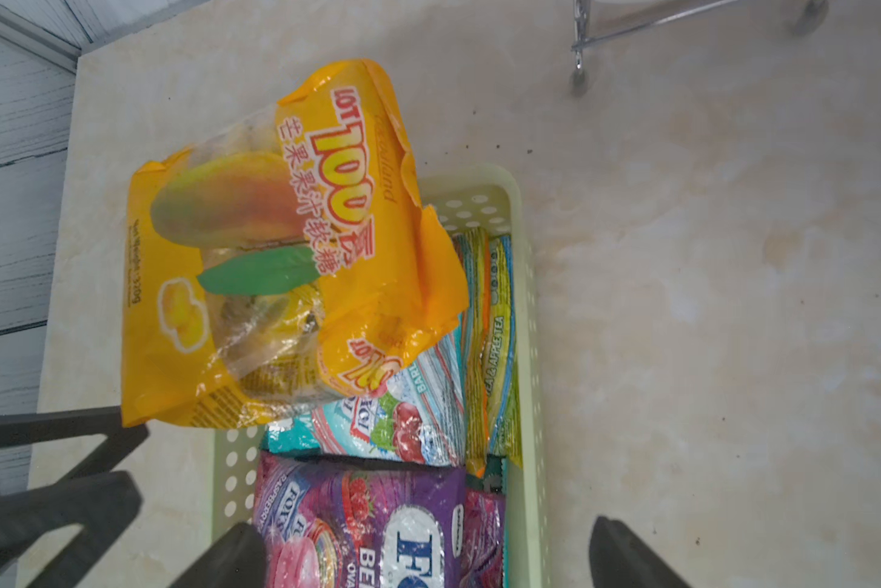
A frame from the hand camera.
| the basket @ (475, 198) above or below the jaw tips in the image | Above |
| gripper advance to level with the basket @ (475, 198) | 15.5cm |
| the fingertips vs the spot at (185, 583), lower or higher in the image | Higher |
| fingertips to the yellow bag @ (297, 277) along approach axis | 8.7cm |
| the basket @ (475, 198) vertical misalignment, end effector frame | 3.4cm up |
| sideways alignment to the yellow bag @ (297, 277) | 5.4cm left |
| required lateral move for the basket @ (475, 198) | Right |
